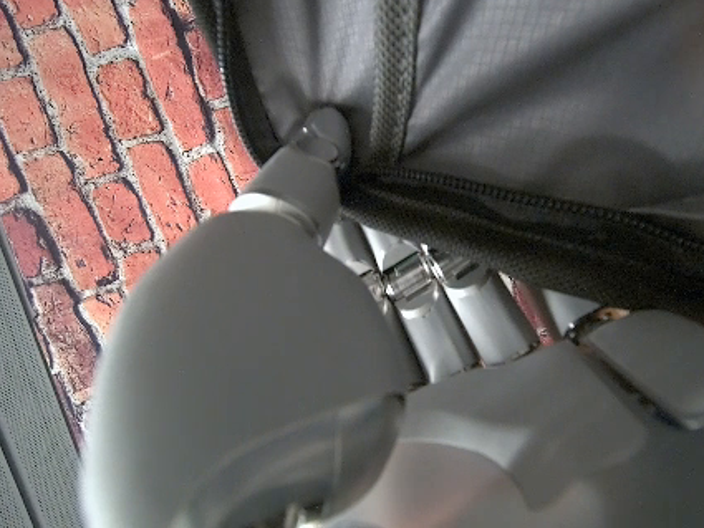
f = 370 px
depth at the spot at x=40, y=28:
0.570 meters
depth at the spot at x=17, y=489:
1.268 meters
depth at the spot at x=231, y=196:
0.576 meters
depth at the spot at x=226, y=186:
0.575 meters
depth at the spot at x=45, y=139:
0.588 meters
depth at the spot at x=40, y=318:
0.623 meters
